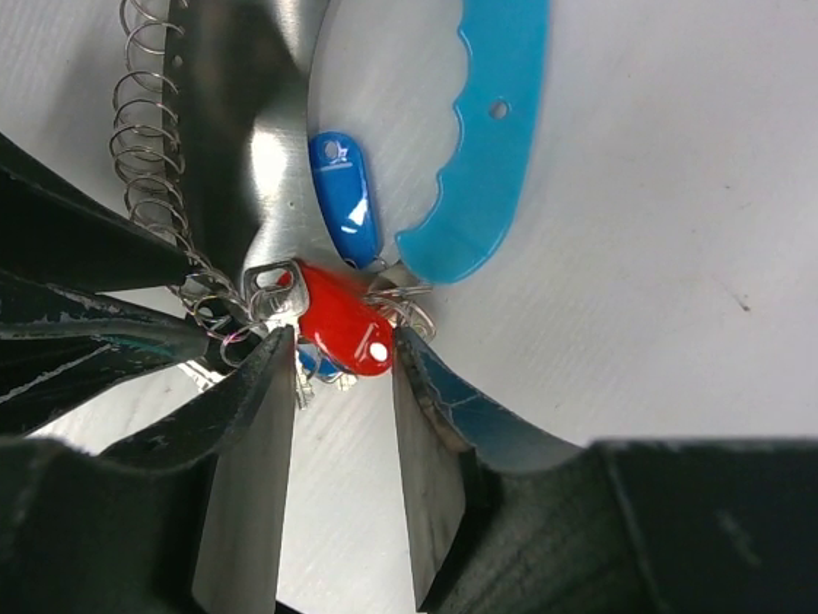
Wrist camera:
If the photo were flipped upside down, which of the red key seen at <349, 327> or the blue key seen at <344, 199> would end up nearer the bottom edge?
the blue key
If you index the photo as a matrix with rows counted from the top, does the red key seen at <349, 327> sit in an earlier row than the blue key seen at <344, 199>?
no
